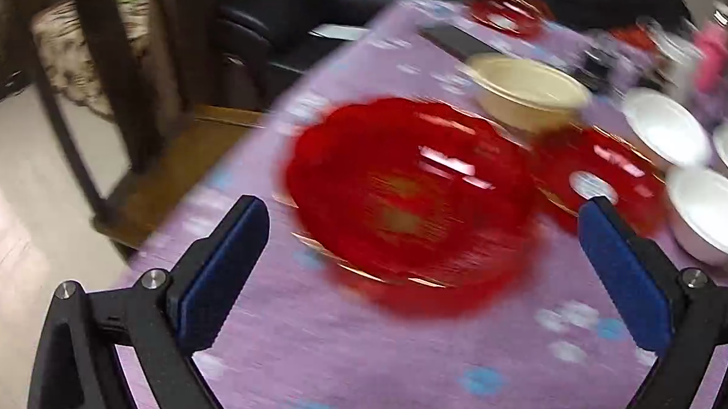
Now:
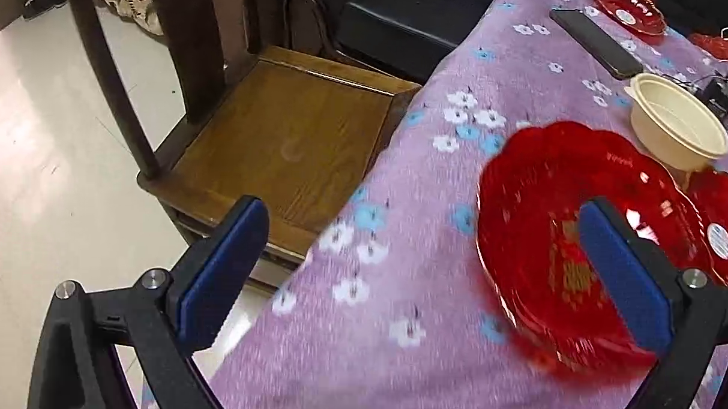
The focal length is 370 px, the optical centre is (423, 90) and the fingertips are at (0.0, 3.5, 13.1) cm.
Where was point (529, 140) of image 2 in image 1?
[345, 115]
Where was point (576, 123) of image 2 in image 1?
[398, 98]
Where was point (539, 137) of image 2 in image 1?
[355, 111]
